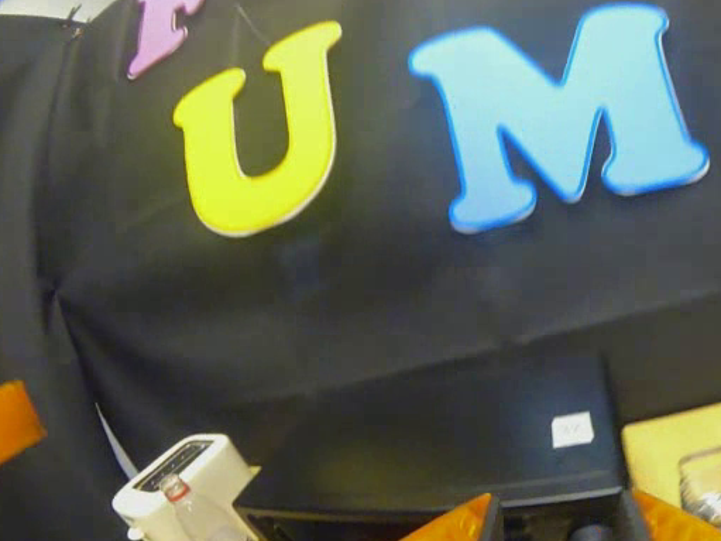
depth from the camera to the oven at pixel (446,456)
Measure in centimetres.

approximately 31.8 cm

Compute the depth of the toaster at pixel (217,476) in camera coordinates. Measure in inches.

approximately 24.4 in

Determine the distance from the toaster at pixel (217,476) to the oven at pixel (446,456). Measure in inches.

approximately 18.4 in

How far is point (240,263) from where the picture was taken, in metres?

approximately 0.691 m

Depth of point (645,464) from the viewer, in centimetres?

approximately 41.8 cm

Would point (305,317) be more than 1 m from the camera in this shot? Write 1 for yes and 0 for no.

0

